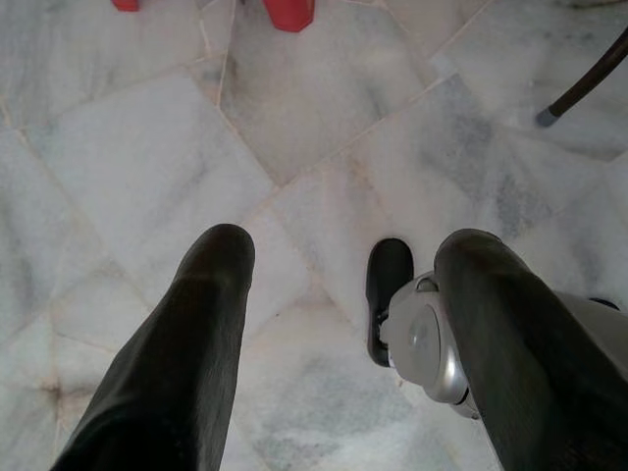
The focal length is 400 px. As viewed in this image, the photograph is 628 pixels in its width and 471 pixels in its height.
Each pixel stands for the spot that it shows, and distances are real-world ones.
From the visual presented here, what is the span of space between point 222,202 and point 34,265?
0.341 m

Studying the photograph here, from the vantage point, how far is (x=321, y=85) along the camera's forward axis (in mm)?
642

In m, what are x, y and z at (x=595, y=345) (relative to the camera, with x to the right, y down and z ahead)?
(0.044, 0.017, 0.062)

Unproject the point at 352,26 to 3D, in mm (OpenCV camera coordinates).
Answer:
(58, -336, 640)

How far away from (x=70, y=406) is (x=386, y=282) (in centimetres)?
56.4

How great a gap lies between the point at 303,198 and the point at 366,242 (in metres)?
0.122

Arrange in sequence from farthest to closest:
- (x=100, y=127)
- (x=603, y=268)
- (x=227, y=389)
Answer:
(x=100, y=127) → (x=603, y=268) → (x=227, y=389)

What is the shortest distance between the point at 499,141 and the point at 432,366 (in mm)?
476

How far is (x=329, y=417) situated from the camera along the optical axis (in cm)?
63.3

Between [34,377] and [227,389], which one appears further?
[34,377]

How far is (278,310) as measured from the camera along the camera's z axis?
2.103ft

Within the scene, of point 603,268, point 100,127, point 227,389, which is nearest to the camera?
point 227,389

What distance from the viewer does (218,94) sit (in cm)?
65.2

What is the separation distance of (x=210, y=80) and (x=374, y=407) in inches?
23.18

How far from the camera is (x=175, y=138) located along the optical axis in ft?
2.153

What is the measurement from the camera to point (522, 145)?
2.037 feet

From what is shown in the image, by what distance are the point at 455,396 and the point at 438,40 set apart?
1.867 ft

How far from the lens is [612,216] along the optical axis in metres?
0.610

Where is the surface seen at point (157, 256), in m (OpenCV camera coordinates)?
(-0.262, 0.035, 0.656)

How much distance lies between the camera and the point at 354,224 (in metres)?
0.636

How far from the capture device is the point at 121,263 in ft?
2.168

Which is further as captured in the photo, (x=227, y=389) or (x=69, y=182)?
(x=69, y=182)
